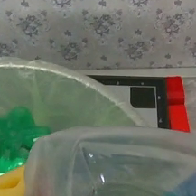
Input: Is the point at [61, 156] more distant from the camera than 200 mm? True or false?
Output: false
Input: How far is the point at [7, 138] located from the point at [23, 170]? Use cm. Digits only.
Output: 17.3
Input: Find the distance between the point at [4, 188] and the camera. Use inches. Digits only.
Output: 3.4
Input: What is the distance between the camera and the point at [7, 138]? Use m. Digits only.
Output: 0.260
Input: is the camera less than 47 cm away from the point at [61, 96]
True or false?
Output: true
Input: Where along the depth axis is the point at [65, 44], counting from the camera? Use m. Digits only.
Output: 0.605
